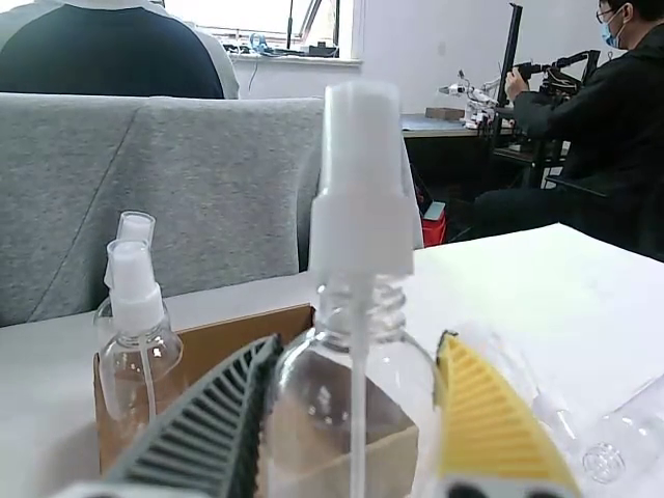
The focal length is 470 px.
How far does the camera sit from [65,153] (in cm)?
38.8

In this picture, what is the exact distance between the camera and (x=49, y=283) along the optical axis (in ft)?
1.425

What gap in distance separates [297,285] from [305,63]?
2.181 m

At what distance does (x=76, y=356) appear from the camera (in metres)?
0.399

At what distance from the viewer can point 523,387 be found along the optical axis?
368 mm

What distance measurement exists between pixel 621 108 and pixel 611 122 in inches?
2.23

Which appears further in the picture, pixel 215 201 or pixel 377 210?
pixel 215 201

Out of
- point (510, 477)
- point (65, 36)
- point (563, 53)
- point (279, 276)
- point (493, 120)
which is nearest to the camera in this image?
point (510, 477)

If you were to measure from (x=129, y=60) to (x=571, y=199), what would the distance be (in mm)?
1536

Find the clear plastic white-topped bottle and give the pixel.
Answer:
[331,408]

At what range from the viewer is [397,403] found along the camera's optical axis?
0.309 ft

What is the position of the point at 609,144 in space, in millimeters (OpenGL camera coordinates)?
(980, 374, -1661)

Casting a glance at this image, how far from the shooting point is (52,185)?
395 millimetres

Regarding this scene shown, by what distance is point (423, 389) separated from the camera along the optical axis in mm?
97

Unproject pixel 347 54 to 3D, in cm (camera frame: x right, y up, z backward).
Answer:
(8.0, 107.0, -255.9)

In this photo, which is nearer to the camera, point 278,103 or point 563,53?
point 278,103

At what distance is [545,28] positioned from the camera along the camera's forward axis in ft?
9.261
